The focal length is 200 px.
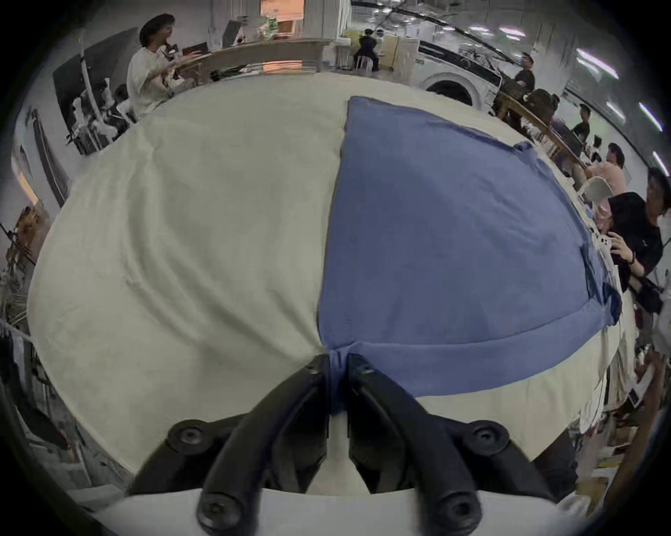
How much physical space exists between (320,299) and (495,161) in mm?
386

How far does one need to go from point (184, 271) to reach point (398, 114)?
40.0 cm

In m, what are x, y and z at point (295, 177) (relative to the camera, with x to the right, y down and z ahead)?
(-0.038, -0.085, 0.172)

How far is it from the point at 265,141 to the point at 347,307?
0.715 ft

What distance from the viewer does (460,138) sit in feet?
0.884

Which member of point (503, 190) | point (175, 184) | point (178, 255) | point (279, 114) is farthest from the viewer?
point (279, 114)

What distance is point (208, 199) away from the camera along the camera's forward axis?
6.12 inches

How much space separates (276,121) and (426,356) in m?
0.335

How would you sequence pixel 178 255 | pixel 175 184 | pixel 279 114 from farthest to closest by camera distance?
1. pixel 279 114
2. pixel 175 184
3. pixel 178 255

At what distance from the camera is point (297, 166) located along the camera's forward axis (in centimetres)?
18.0

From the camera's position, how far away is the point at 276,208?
156mm

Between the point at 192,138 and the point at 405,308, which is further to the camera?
the point at 192,138

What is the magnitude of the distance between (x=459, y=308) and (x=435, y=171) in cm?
16.3

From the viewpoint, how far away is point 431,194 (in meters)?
0.181

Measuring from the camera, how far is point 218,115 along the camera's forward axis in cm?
25.5

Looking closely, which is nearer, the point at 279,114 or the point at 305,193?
the point at 305,193

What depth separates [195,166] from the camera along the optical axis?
17.8 centimetres

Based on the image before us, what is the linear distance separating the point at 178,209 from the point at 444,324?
0.840 ft

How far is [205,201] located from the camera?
0.505 feet

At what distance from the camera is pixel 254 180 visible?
6.63 inches

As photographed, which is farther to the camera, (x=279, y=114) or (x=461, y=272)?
(x=279, y=114)

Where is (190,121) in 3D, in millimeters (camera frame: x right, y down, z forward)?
(-283, -288, 249)

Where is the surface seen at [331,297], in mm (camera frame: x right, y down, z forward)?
(-3, 19, 128)
